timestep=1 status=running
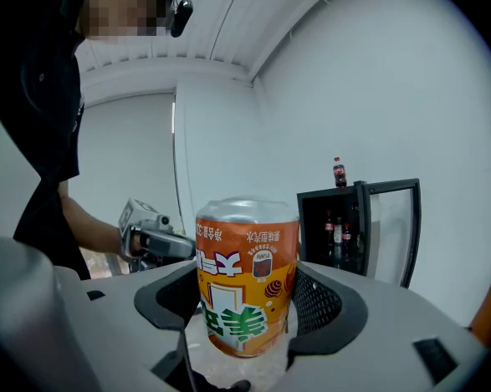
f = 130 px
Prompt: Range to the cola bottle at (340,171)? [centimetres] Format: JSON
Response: {"answer_cm": 55.0}

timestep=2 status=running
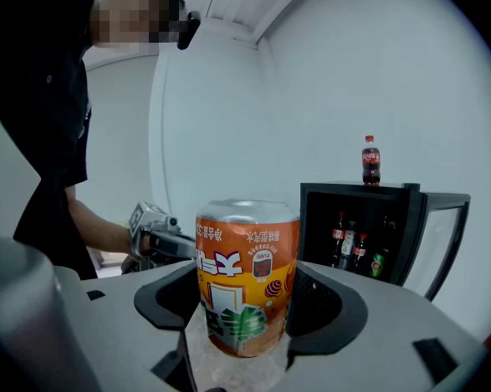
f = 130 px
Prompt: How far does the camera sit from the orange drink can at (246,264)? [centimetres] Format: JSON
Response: {"answer_cm": 5.5}

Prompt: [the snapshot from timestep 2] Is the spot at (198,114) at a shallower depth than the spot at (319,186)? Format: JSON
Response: {"answer": false}

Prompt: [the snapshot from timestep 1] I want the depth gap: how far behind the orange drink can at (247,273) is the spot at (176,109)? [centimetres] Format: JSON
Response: {"answer_cm": 100.0}

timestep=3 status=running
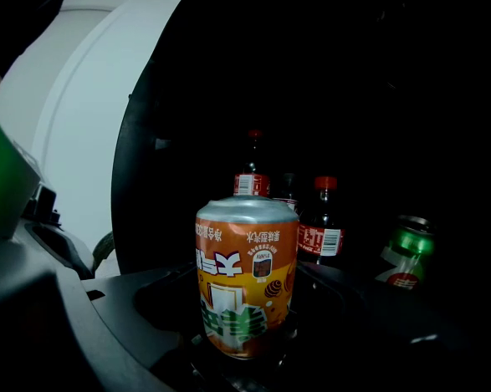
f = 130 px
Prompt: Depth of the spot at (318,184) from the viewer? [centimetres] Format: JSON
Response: {"answer_cm": 14.6}

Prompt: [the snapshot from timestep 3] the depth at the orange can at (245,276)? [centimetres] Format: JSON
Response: {"answer_cm": 5.2}

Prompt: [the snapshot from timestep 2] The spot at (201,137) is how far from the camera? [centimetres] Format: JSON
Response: {"answer_cm": 88.0}

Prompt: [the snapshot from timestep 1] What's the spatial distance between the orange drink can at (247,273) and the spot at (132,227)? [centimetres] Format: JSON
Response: {"answer_cm": 23.5}

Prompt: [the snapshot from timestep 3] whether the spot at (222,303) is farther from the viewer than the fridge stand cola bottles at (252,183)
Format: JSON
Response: {"answer": false}

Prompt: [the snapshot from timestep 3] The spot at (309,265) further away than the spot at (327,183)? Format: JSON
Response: {"answer": false}

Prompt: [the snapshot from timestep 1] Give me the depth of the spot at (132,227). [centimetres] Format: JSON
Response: {"answer_cm": 17.4}

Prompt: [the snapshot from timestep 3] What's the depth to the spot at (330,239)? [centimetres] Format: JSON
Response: {"answer_cm": 12.5}

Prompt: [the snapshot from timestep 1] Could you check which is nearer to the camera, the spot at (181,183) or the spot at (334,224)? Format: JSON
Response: {"answer": "spot at (334,224)"}

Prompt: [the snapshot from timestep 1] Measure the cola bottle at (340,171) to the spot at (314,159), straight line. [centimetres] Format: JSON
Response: {"answer_cm": 50.6}

